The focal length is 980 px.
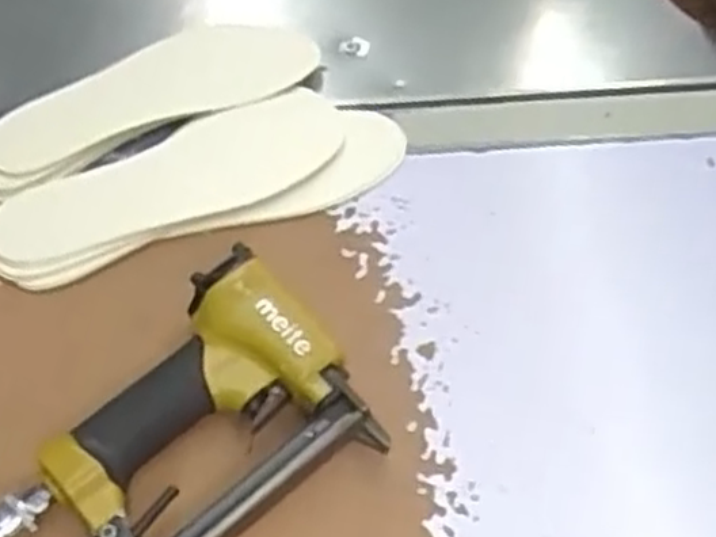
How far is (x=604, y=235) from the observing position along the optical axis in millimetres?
624

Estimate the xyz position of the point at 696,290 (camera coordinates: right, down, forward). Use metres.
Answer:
(0.204, 0.014, 0.608)

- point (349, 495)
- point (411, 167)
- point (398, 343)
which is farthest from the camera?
point (411, 167)

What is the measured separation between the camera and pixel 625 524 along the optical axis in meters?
0.532

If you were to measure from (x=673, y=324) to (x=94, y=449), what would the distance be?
0.343 m

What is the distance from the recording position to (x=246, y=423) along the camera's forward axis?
1.767 feet

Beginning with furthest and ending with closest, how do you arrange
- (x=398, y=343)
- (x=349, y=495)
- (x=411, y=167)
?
1. (x=411, y=167)
2. (x=398, y=343)
3. (x=349, y=495)

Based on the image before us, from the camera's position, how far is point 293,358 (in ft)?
1.753

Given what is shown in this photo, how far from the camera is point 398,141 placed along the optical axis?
654 mm

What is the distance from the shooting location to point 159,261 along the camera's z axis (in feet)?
1.934

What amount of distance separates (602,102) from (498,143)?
0.258 ft

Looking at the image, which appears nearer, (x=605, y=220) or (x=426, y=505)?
(x=426, y=505)

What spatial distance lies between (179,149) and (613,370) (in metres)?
0.303

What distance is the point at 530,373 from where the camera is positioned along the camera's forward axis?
1.883 feet

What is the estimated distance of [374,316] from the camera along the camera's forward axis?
592mm

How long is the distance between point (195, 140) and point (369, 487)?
25.8cm

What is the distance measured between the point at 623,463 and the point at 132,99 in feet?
1.276

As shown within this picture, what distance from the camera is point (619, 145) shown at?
0.662m

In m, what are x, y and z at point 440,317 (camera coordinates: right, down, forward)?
(0.049, 0.030, 0.594)

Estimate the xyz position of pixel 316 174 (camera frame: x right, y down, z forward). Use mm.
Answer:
(-27, -62, 641)

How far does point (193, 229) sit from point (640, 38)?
0.348 metres

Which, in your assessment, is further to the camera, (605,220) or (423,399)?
(605,220)

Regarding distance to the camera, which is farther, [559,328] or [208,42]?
[208,42]
